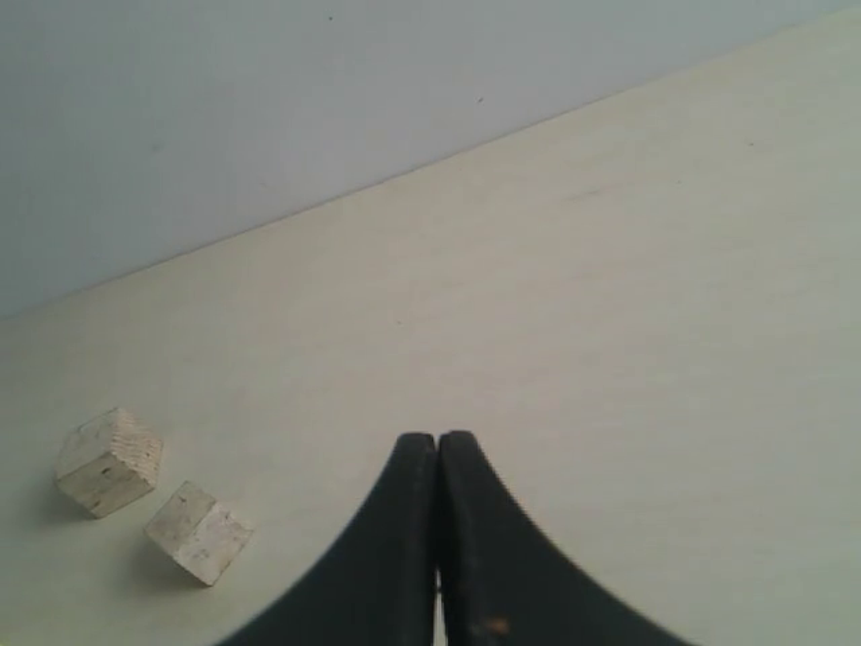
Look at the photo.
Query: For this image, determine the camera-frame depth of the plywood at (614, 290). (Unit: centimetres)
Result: Around 43.2 cm.
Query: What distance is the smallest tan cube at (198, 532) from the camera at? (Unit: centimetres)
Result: Around 38.5 cm.
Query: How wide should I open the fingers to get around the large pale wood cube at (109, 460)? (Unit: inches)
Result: Around 2.8 in.
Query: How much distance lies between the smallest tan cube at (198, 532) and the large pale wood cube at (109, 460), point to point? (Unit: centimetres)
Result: Around 12.6 cm.
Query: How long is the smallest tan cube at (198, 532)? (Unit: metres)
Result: Around 0.052 m.
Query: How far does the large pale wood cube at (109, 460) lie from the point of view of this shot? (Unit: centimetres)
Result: Around 46.9 cm.
